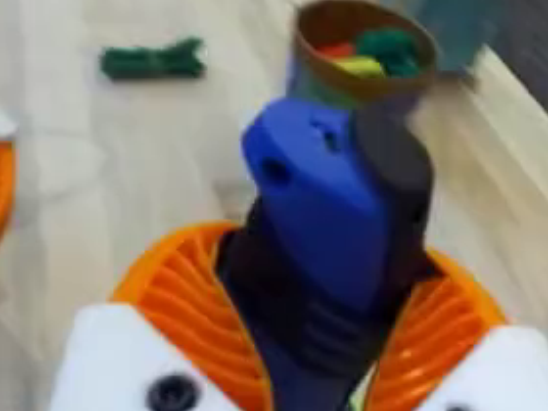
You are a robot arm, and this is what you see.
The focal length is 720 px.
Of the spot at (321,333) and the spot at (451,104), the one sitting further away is the spot at (451,104).
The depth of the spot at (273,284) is 17.5 cm.
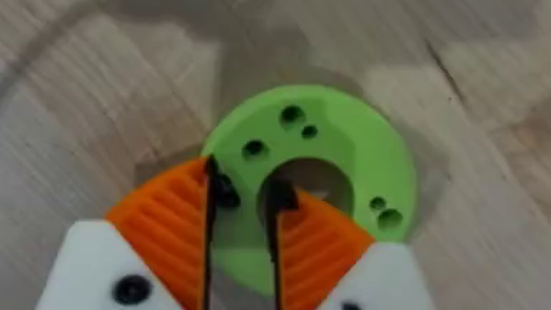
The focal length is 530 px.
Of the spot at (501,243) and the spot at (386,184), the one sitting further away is the spot at (501,243).
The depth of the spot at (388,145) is 19.7 cm.
